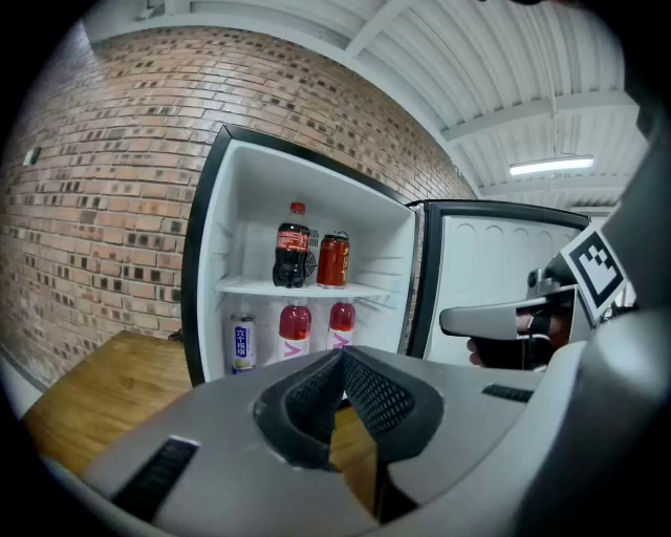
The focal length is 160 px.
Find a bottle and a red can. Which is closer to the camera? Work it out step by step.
Bottle: pixel (291, 234), depth ≈ 26.3 cm
Red can: pixel (333, 254), depth ≈ 32.4 cm
Depths: 26.3 < 32.4
Answer: bottle
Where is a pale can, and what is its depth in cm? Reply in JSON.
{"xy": [243, 325], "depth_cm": 25.1}
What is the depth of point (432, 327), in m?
0.284
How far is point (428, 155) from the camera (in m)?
1.121
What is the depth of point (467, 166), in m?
1.686
